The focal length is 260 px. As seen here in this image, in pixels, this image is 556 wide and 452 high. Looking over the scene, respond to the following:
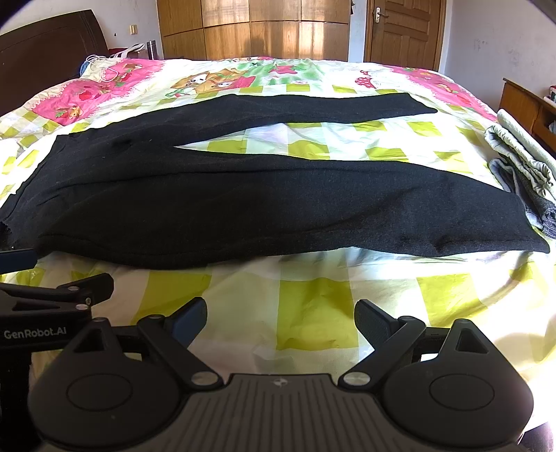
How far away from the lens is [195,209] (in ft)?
0.81

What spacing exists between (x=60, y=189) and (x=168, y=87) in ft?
1.96

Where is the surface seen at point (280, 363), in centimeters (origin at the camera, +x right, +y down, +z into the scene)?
(0.1, 7.7, 15.0)

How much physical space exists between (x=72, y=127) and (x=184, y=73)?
21.60 inches

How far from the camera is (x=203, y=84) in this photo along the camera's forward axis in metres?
0.64

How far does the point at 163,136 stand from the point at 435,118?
496 millimetres

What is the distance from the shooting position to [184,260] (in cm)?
20.5

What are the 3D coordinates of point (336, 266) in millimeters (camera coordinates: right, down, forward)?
(46, 21, 207)

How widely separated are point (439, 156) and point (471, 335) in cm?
34.3

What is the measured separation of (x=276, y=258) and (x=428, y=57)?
3.20m

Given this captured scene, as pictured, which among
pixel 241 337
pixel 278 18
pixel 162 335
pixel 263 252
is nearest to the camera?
pixel 162 335

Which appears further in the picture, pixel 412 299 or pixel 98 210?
pixel 98 210

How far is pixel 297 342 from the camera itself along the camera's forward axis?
161 mm

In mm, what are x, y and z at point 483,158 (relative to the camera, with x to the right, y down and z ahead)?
(354, -143, 328)

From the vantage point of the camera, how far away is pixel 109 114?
0.52m

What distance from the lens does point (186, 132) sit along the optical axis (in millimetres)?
355

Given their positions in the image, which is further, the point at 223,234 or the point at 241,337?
the point at 223,234

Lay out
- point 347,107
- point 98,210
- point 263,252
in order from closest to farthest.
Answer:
point 263,252
point 98,210
point 347,107

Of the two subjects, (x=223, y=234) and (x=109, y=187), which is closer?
(x=223, y=234)

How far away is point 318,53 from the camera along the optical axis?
5.858 ft

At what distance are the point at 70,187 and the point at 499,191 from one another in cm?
62.3

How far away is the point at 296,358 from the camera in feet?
0.50

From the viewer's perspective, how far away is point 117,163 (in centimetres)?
29.6
